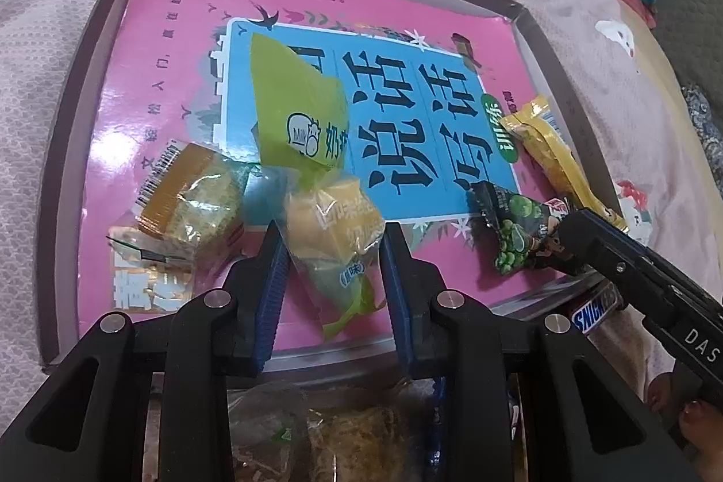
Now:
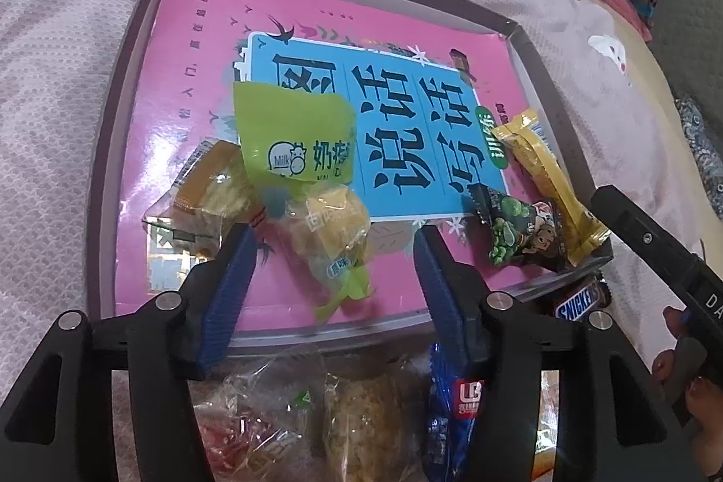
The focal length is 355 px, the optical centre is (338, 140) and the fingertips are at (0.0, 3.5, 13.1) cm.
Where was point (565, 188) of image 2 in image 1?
[581, 181]
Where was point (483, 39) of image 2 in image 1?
[486, 22]
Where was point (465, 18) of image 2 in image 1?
[467, 0]
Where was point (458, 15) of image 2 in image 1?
out of view
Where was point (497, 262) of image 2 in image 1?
[505, 270]
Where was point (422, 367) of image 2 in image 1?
[424, 393]
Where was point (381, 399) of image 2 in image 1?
[374, 434]
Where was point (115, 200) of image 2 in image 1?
[76, 207]
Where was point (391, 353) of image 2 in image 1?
[388, 378]
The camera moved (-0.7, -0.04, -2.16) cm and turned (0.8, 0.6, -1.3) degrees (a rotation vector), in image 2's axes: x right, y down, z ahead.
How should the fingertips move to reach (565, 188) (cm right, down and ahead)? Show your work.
Same point in image 1: (581, 181)
Lens distortion: too large to triangulate
Estimated depth ≈ 20.2 cm
Right of the camera ≈ 15.3 cm
Down from the camera ≈ 3.2 cm
From the fingertips = (right, down, depth) - fingertips = (15.3, 3.2, 20.2) - (0.0, 3.5, 13.1) = (15.3, -0.3, 7.1) cm
Between the fingers? no
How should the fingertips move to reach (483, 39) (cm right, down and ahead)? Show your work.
Same point in image 1: (486, 22)
Lens distortion: too large to triangulate
Estimated depth ≈ 29.2 cm
Right of the camera ≈ 13.0 cm
Down from the camera ≈ -9.1 cm
From the fingertips = (right, down, depth) - fingertips = (13.0, -9.1, 29.2) - (0.0, 3.5, 13.1) = (13.0, -12.6, 16.1) cm
Between the fingers? no
